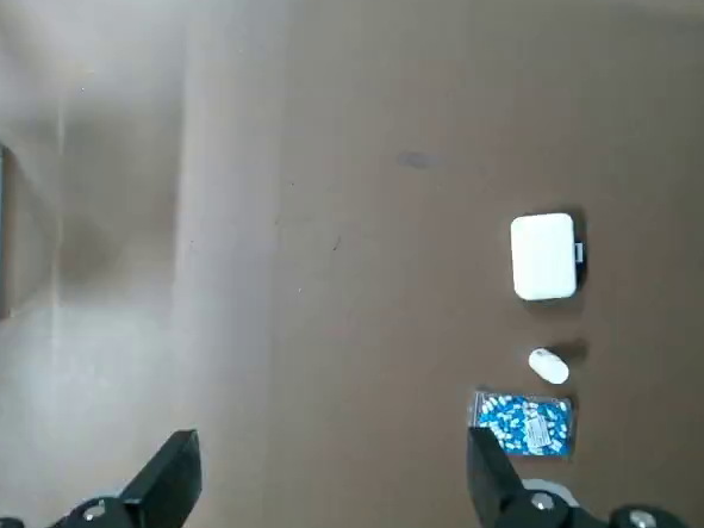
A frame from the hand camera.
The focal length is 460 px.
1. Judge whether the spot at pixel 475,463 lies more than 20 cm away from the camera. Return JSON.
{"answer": false}
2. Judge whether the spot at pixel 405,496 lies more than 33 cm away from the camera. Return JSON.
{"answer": true}
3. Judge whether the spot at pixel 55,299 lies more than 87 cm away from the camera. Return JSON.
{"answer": false}
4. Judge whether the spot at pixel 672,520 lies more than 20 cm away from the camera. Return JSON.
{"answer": false}
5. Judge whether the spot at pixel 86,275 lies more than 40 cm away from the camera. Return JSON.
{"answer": true}
